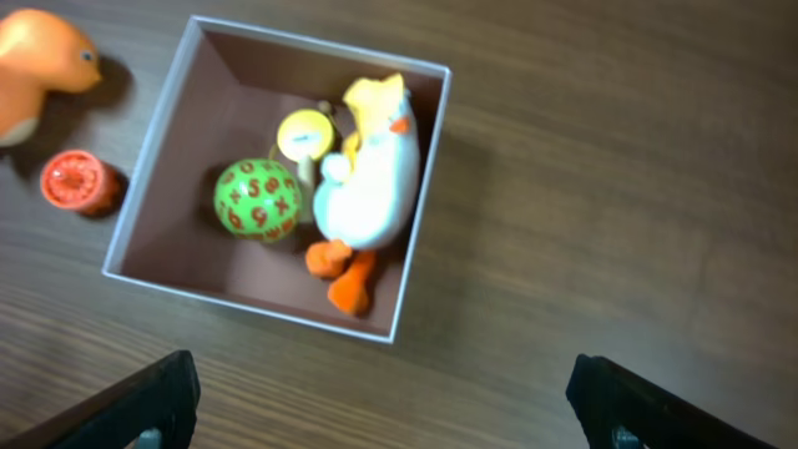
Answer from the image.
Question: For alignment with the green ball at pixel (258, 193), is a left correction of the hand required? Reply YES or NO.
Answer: YES.

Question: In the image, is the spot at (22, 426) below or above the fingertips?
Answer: Below.

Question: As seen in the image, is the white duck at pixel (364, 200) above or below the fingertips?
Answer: Above.

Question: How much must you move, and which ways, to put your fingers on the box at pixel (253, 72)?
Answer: Left: 12.4 cm / up: 4.5 cm / forward: 29.7 cm.

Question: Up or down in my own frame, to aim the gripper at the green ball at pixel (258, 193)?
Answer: Down.

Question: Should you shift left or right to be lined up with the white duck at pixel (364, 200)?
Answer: Left.

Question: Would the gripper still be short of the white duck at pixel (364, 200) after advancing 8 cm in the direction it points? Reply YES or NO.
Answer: YES.

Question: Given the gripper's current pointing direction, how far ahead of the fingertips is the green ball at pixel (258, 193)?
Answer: 20.2 cm.

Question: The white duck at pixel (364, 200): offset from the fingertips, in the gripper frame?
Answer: Left: 2.2 cm / down: 3.0 cm / forward: 18.9 cm.

